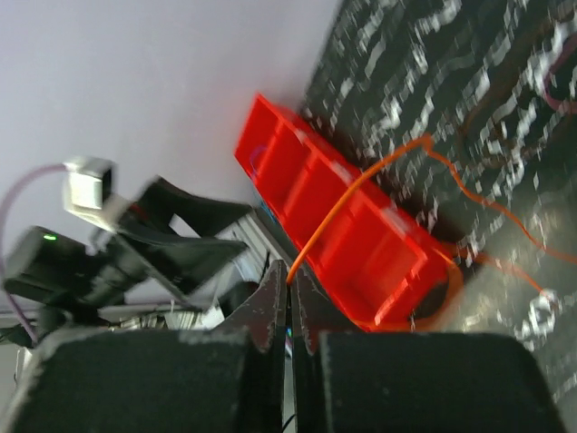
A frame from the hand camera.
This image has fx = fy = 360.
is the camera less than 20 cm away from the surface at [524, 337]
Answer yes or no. no
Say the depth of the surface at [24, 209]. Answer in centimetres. 64.1 cm
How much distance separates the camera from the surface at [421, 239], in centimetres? 41.0 cm
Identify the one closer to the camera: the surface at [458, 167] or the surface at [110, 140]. the surface at [458, 167]
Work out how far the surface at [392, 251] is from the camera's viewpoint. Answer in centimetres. 50.0 cm
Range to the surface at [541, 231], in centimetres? 35.7 cm
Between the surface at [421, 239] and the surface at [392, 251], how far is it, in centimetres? 9.4 cm
